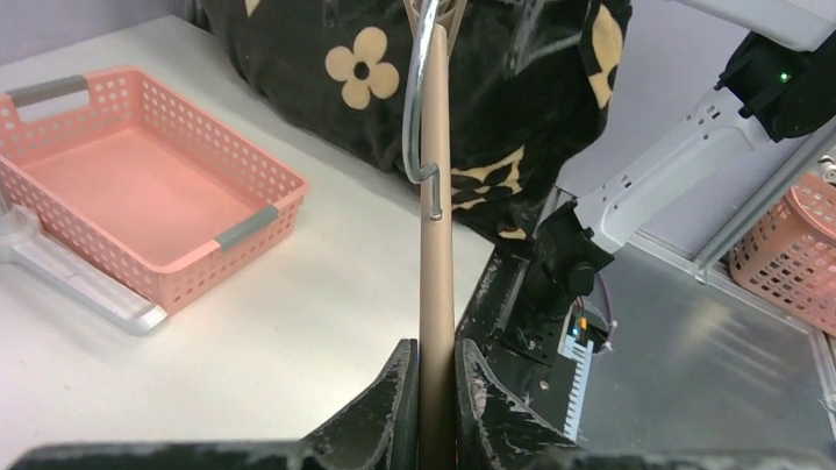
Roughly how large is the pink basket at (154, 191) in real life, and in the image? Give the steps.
Real size ~ 30.0 cm
Opposite edges: (8, 93), (253, 258)
Size in the image = sqrt((253 - 8)**2 + (258 - 93)**2) = 295 px
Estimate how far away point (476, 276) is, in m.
0.69
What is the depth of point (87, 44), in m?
0.75
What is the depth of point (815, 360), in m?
0.82
